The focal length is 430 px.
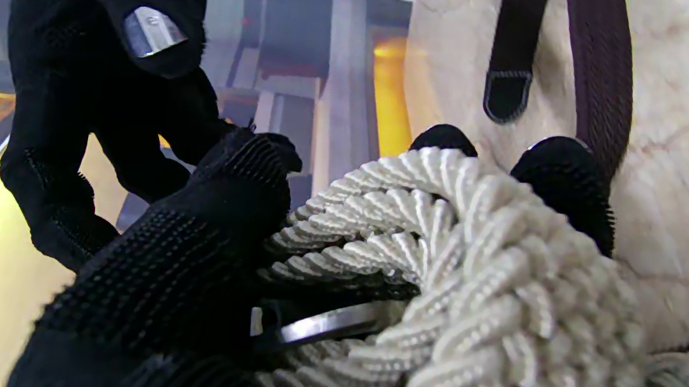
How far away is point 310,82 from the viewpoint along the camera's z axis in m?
0.823

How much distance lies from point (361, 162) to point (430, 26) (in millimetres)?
222

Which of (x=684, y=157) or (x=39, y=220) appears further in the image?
(x=684, y=157)

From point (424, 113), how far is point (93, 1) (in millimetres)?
567

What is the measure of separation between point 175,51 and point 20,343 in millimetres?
476

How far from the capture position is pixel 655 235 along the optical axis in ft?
0.643

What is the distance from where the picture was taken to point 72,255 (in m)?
0.145

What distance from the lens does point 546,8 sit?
30.1 cm

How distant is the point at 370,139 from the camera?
0.741m

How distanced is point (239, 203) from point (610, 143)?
0.199 m

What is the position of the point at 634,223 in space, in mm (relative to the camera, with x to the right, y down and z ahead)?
(140, 15, 209)

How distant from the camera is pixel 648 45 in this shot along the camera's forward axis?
206 millimetres

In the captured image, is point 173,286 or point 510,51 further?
point 510,51

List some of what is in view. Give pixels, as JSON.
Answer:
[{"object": "braid", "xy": [468, 300]}]

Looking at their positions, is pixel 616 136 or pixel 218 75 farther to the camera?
pixel 218 75

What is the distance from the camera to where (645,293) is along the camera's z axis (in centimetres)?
19.9

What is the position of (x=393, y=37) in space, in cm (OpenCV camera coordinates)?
(10.0, -31.6, 89.5)

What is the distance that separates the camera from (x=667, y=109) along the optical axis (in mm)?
192
